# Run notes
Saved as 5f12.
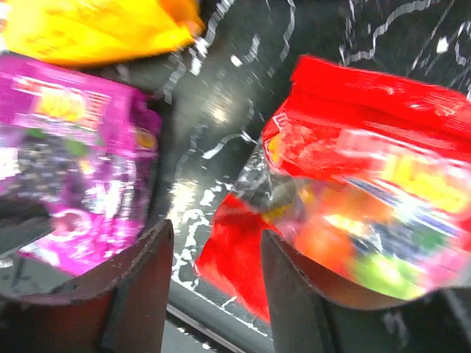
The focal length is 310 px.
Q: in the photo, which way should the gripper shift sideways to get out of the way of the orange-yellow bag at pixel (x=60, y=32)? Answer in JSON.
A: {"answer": "right"}
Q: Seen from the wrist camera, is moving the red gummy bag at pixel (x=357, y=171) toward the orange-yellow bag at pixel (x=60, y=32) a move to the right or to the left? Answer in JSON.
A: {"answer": "left"}
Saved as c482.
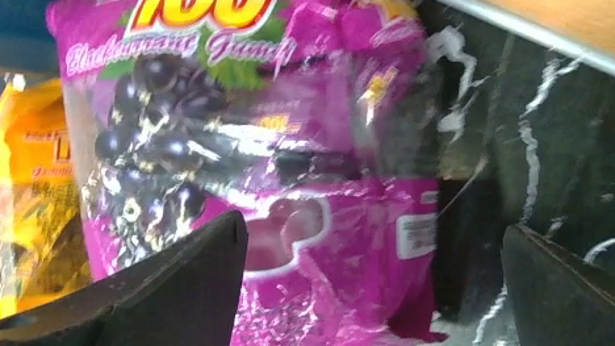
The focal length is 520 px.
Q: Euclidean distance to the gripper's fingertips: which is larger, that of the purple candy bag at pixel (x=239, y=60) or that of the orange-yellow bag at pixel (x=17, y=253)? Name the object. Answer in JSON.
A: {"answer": "orange-yellow bag"}
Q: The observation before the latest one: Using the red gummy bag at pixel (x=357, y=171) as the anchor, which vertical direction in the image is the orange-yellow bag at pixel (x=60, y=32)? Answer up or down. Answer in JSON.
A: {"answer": "up"}
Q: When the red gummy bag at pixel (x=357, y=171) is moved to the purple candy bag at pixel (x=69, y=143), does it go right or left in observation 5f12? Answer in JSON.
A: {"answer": "left"}
